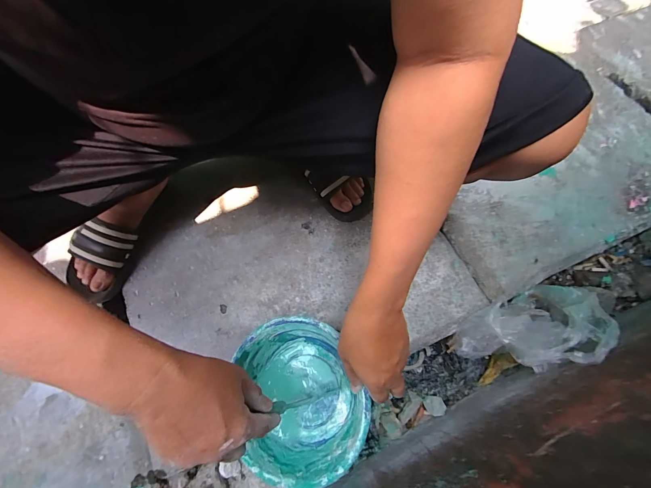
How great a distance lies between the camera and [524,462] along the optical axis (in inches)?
11.10

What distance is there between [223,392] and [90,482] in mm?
381

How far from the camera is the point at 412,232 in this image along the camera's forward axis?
0.916 ft

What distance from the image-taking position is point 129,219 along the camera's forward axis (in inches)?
20.73

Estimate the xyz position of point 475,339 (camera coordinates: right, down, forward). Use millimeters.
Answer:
(247, 157, 503)

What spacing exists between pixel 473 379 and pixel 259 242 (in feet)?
1.564

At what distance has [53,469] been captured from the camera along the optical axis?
445mm

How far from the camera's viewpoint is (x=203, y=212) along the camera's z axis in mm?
593

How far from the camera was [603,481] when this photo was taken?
0.217 meters

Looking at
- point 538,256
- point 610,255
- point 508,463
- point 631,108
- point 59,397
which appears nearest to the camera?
point 508,463

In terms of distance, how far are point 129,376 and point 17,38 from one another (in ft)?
0.702

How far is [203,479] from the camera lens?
460 mm

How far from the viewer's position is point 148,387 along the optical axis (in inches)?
8.74

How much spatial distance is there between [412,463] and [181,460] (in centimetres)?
30.6

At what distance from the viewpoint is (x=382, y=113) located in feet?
0.894

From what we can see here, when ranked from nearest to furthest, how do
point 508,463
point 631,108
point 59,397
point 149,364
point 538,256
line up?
point 149,364
point 508,463
point 59,397
point 538,256
point 631,108

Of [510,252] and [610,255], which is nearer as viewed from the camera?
[510,252]

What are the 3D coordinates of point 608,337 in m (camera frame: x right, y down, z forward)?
(0.391, 0.128, 0.421)

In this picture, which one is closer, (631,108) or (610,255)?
(610,255)

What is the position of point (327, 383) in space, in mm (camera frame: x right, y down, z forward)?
(3, 205, 451)

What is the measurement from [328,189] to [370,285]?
1.000ft

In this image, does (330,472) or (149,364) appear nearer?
(149,364)

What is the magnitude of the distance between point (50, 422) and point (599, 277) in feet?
3.275
